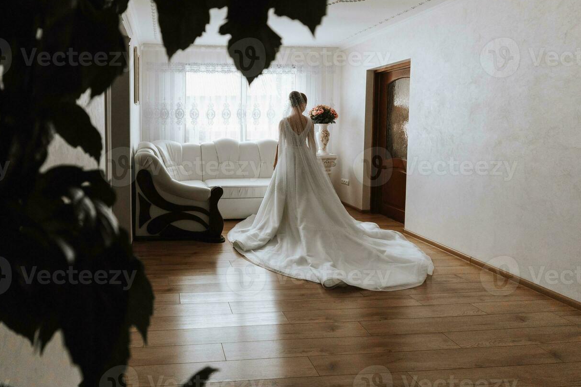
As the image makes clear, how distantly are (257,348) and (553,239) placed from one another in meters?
2.32

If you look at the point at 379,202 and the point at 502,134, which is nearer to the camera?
the point at 502,134

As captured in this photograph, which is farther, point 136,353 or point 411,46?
point 411,46

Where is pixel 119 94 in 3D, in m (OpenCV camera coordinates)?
(-1.70, -0.98, 4.83)

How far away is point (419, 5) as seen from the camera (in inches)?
197

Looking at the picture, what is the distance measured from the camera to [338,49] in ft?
25.8

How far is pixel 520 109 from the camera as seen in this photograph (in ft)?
12.8

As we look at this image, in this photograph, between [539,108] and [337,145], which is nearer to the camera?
[539,108]

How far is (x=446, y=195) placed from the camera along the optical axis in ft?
16.2

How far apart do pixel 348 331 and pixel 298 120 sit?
8.64 feet

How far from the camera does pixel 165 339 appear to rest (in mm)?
2745

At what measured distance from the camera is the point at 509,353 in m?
2.67

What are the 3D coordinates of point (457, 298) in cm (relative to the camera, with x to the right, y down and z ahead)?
(118, 75, 355)

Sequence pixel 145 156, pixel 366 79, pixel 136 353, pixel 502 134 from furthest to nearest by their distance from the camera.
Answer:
1. pixel 366 79
2. pixel 145 156
3. pixel 502 134
4. pixel 136 353

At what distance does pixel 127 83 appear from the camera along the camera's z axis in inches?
190

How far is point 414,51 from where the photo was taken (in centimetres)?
548

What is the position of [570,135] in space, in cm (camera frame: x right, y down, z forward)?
(192, -40, 344)

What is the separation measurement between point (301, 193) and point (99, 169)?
438 centimetres

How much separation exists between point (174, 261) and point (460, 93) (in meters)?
3.06

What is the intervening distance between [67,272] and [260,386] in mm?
2039

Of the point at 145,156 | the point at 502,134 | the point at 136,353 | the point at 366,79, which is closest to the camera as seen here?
the point at 136,353

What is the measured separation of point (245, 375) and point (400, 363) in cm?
79

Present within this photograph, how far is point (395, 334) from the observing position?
290 cm
